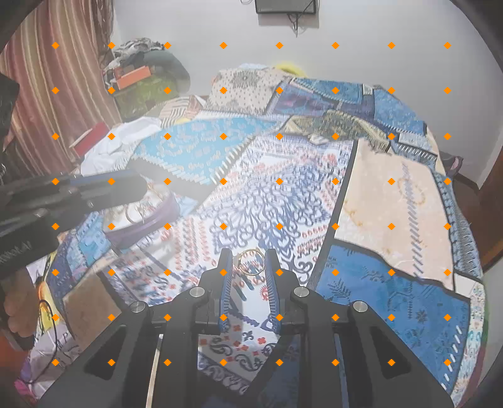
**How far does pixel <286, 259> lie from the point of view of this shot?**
The depth is 140 mm.

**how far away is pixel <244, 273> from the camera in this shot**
138 mm.

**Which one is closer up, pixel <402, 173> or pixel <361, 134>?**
Pixel <402, 173> is nearer the lens.

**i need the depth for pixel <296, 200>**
174 mm or so.

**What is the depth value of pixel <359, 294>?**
110 mm, roughly.

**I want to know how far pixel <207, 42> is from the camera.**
About 1105 mm.

